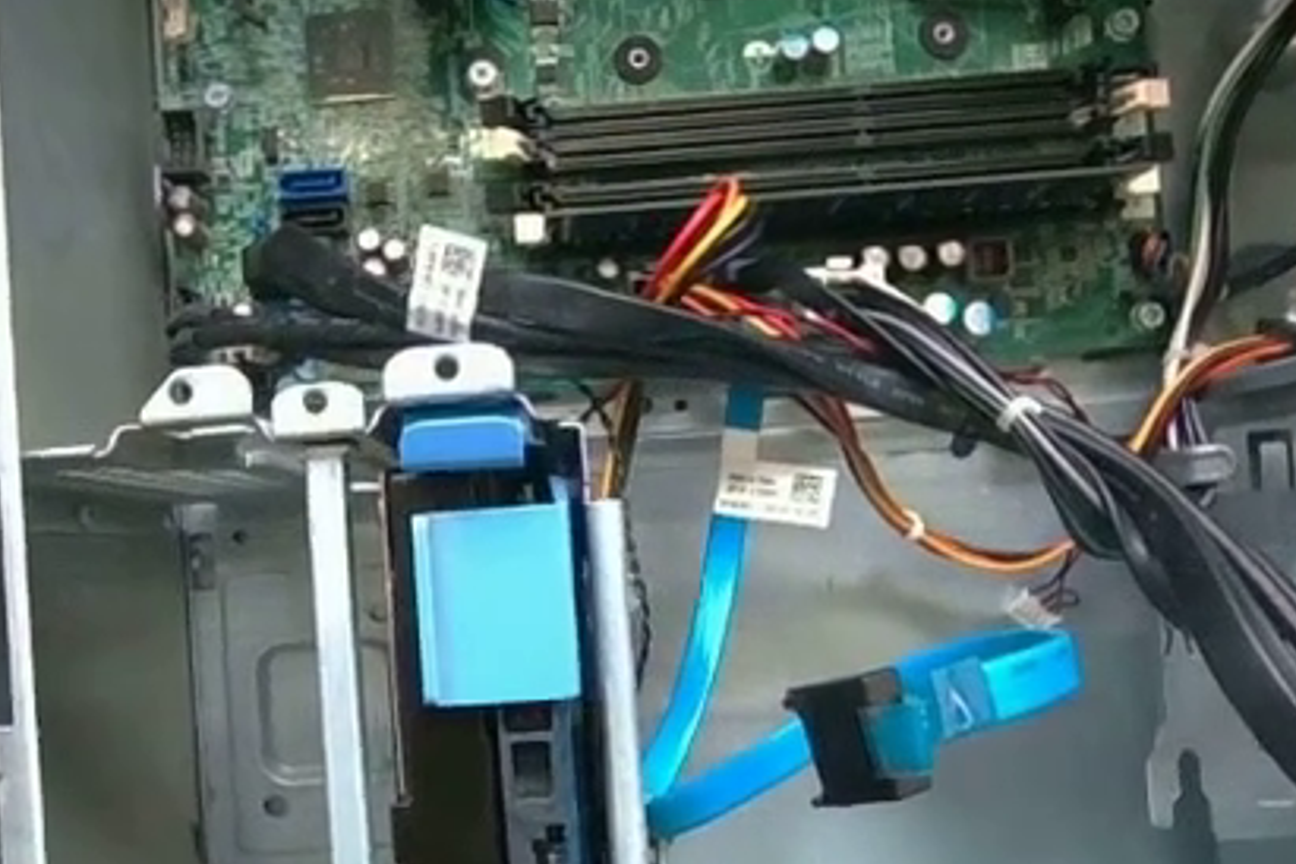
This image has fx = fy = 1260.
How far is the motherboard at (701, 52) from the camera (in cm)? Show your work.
Physical span ≈ 24.5 cm
Opposite edges: (156, 52), (1149, 52)
Apparent span = 1149 - 156 = 993 px
Depth = focal length · physical span / apparent span = 1260 · 24.5 / 993 = 31.1 cm
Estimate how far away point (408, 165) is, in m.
0.31
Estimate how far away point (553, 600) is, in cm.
16.8
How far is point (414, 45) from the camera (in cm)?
31.1
